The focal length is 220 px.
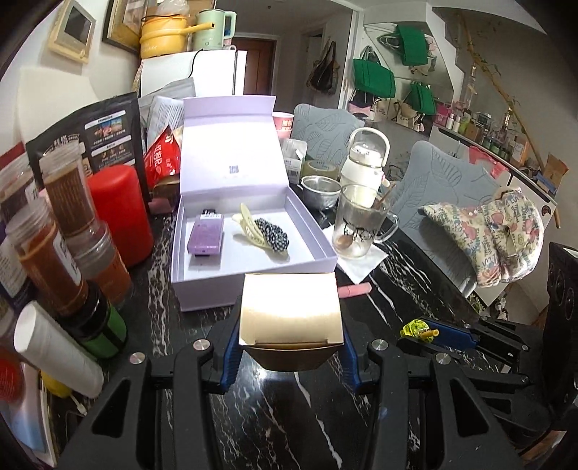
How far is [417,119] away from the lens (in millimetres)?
1905

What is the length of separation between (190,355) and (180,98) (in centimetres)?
66.7

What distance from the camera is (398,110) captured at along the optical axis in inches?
74.18

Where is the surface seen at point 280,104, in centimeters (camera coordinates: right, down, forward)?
(-11.0, -224.8, 304.6)

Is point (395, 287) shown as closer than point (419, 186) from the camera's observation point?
Yes

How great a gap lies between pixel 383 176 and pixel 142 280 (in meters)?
0.522

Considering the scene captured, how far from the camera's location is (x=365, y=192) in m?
0.366

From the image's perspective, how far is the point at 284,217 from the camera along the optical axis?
17.75 inches

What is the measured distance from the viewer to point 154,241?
1.130 ft

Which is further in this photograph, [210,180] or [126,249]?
[210,180]

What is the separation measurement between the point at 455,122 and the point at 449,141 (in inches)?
7.15

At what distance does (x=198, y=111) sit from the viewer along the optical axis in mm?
425

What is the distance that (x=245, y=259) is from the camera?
0.347 m

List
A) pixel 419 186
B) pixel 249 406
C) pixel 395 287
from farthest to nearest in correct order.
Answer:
1. pixel 419 186
2. pixel 395 287
3. pixel 249 406

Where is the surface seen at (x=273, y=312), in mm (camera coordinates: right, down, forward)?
(-6, 28, 90)

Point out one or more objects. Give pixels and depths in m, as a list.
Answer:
- spoon [345,242]: 0.358 m
- red cylindrical canister [121,213]: 0.248 m
- black-and-white dotted scrunchie [273,235]: 0.346 m
- gold-brown cardboard carton [291,318]: 0.088 m
- lilac gift box [211,290]: 0.256 m
- white napkin [361,262]: 0.371 m

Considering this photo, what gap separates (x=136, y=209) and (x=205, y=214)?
127 millimetres

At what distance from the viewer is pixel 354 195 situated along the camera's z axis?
0.366 metres
